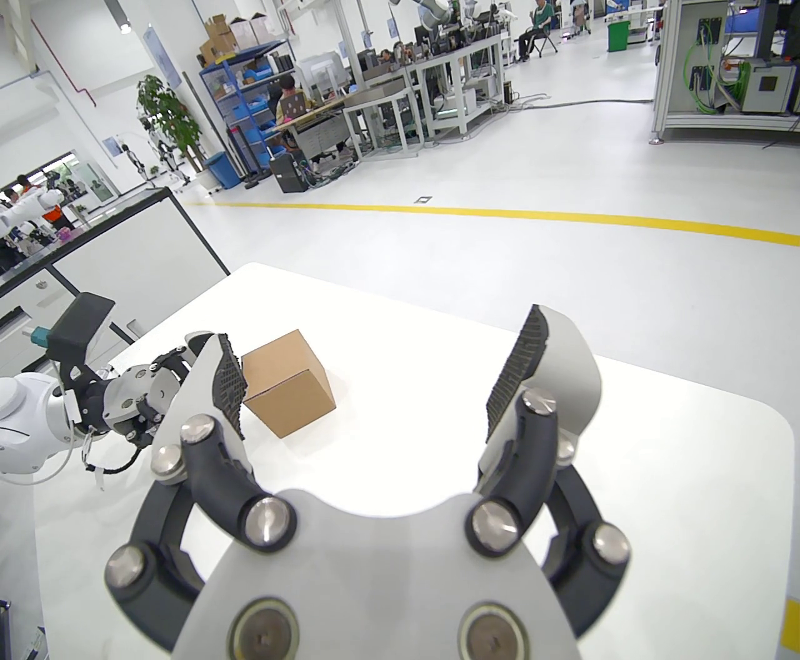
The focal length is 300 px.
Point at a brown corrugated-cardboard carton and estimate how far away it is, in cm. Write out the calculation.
Position in the image: (290, 392)
Edge pixels: (262, 346), (306, 425)
Size in the image = √((306 - 262)² + (425 - 346)²) = 90 px
Actual size ≈ 11.2 cm
Depth = focal length · actual size / size in the image = 300 · 11.2 / 90 = 37.3 cm
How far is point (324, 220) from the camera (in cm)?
268.2
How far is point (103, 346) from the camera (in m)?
0.824
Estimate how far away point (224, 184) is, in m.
4.760
